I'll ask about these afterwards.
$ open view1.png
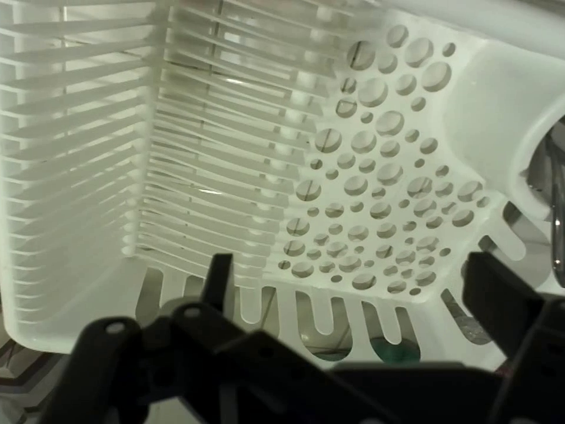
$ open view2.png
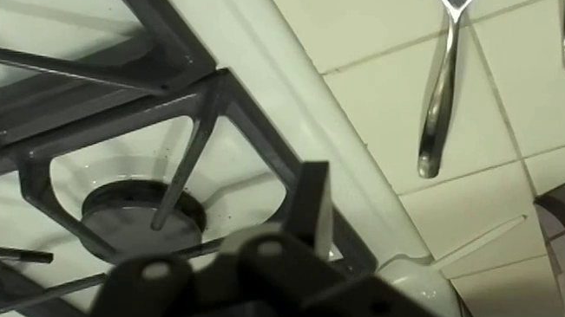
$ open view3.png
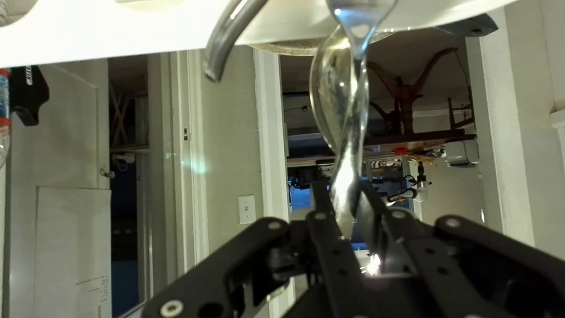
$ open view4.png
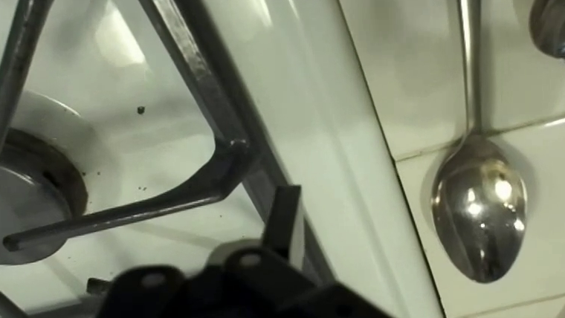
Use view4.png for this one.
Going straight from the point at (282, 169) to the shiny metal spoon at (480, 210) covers 0.08 metres.
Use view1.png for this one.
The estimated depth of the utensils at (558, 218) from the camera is 0.33 metres.
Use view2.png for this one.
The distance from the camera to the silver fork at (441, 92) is 0.33 metres.
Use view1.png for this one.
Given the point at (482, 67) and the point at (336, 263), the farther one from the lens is the point at (336, 263).
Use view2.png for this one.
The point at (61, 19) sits 0.36 metres from the camera.
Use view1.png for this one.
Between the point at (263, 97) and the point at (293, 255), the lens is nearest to the point at (263, 97).
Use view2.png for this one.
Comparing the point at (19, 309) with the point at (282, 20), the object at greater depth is the point at (19, 309).
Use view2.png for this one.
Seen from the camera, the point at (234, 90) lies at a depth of 0.35 metres.
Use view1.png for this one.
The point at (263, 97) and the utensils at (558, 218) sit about 0.25 metres from each other.
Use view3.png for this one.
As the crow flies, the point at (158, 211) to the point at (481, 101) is 1.24 metres.
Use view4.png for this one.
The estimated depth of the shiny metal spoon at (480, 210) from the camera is 0.21 metres.
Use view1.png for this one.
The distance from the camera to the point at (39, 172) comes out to 0.31 metres.
